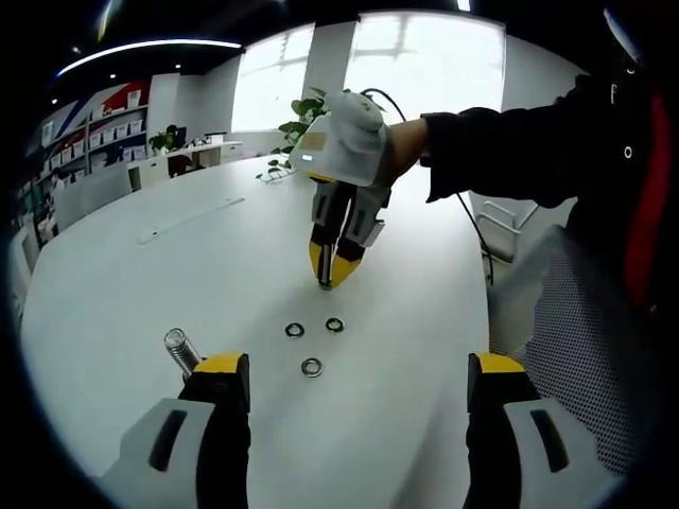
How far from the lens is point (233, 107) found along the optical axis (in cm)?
303.9

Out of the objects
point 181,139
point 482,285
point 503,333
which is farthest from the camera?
point 181,139

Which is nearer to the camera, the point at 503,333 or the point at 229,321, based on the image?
the point at 229,321

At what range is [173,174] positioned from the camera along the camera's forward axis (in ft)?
8.301

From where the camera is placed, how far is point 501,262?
113.7 cm

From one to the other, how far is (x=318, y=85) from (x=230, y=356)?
322.2 centimetres

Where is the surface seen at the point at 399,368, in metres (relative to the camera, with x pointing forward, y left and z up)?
(0.192, -0.045, -0.103)

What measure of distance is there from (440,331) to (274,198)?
0.496 metres

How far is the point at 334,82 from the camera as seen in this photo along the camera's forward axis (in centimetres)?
217.3

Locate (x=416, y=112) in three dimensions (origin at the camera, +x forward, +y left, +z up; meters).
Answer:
(1.983, -0.692, 1.592)

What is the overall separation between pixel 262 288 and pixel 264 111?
3811 mm

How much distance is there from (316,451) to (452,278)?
306mm

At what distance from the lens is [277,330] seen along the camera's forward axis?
0.211 m

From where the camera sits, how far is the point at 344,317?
0.790 ft

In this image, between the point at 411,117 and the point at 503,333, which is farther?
the point at 411,117

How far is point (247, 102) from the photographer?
2905 millimetres

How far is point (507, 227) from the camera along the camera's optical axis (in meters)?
1.129
